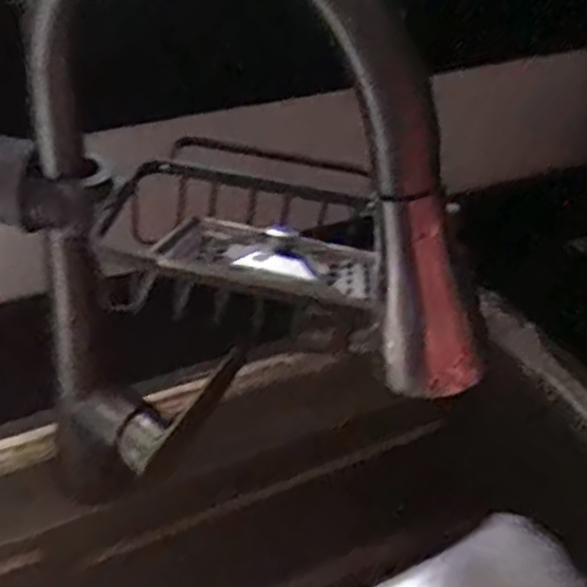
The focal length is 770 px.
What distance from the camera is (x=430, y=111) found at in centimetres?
28.9

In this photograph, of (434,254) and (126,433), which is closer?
(434,254)

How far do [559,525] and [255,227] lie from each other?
0.378 meters

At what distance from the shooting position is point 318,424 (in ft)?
2.218

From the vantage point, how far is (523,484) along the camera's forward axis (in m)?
0.657

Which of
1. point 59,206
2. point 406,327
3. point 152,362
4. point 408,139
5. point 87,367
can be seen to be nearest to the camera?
point 408,139

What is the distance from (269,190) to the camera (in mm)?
481

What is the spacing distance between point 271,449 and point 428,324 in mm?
406

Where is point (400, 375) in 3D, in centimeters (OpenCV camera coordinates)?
(4.5, 3.5, 33.1)

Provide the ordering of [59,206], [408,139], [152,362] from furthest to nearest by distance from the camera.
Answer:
[152,362]
[59,206]
[408,139]

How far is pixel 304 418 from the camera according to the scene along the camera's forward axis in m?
0.679

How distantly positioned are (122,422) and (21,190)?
0.595 feet

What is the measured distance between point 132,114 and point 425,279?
1.133 feet

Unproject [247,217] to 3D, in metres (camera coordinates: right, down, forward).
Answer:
(-0.030, -0.049, 0.493)

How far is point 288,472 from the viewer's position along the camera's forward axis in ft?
2.313

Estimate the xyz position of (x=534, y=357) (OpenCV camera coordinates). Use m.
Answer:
(0.222, 0.059, 0.724)

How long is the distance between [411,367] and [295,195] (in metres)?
0.181

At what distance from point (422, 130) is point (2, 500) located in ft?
1.563

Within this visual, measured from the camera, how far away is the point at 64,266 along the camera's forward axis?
1.522 ft

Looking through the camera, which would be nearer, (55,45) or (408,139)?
(408,139)

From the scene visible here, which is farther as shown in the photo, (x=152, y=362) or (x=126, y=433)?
(x=152, y=362)

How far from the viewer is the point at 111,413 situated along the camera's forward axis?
53.0cm

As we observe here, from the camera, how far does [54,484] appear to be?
0.616 metres
